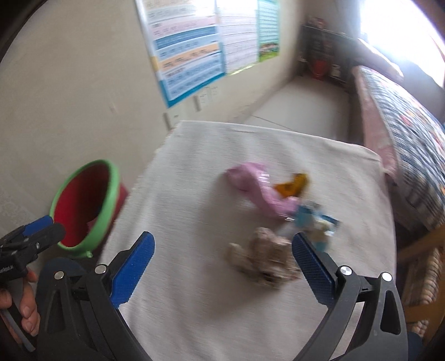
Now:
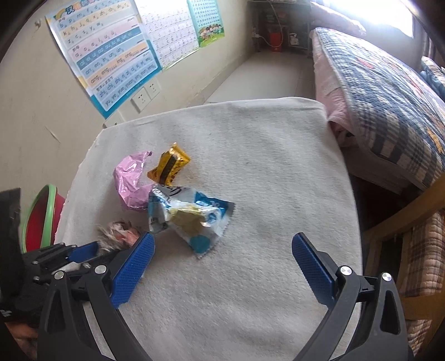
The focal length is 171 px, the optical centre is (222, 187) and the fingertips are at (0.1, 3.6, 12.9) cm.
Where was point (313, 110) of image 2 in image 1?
[375, 161]
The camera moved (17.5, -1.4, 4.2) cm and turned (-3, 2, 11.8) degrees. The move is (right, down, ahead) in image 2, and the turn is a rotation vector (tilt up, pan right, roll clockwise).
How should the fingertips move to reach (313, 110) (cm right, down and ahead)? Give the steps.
Same point in image 1: (375, 161)
Lens distortion: too large to triangulate
Depth ≈ 25.1 cm
Right of the camera ≈ 16.1 cm
Down from the camera ≈ -13.7 cm
From the fingertips = (right, down, depth) - fingertips = (16.1, -13.7, 25.1) - (0.1, 3.6, 12.9) = (16.0, -17.3, 12.2) cm
Is that point where the fingertips would close? no
